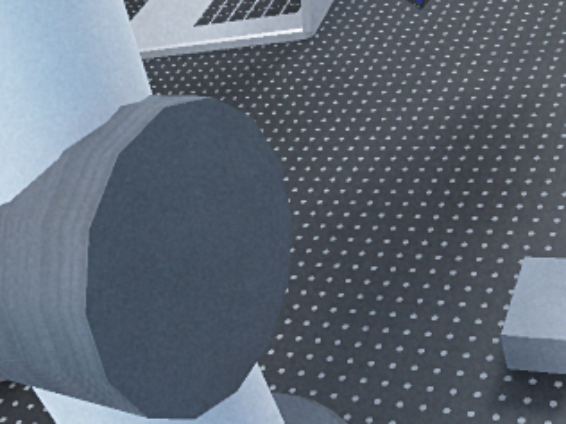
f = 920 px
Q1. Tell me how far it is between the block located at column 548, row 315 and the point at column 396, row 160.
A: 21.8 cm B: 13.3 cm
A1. A

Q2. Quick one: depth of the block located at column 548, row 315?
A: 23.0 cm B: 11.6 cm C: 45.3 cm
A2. C

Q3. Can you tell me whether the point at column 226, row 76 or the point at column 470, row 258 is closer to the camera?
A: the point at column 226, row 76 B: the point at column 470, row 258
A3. B

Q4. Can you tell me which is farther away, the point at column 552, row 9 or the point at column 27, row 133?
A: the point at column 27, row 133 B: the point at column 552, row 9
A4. B

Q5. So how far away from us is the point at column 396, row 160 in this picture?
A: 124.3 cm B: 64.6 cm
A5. B

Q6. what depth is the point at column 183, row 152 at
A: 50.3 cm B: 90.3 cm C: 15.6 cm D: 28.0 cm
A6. D

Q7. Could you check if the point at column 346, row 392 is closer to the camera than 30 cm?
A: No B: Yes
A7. A

